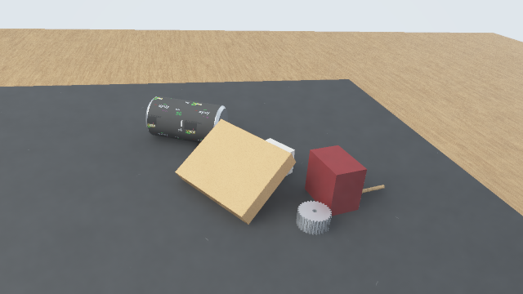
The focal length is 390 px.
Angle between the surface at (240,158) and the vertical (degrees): 56°
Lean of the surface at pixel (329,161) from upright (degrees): 89°
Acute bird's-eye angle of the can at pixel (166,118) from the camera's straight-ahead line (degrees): 79°
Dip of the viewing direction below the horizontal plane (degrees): 28°
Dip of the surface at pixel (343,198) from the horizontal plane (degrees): 90°
